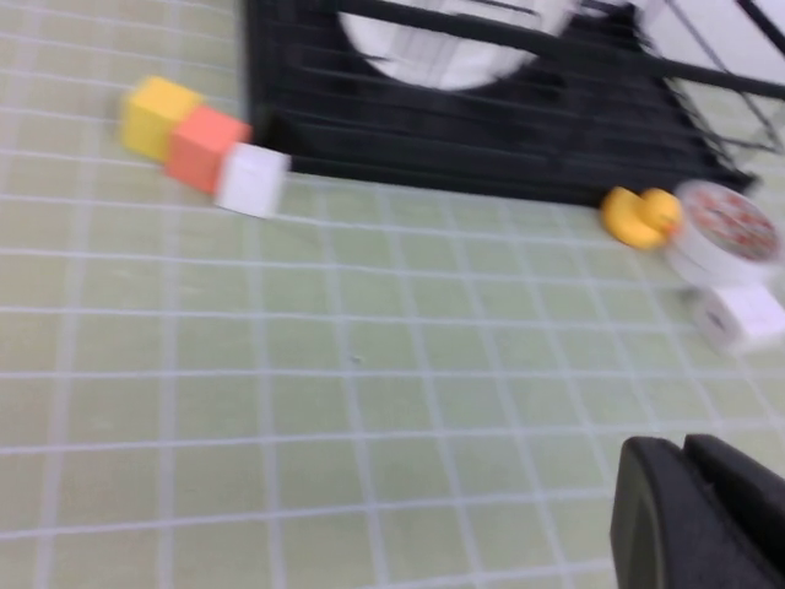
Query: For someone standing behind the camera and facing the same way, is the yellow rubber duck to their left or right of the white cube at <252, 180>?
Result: right
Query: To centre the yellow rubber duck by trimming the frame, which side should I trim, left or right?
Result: left
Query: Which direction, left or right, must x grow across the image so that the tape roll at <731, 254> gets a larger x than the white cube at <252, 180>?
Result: right
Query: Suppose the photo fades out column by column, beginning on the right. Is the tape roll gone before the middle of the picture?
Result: yes
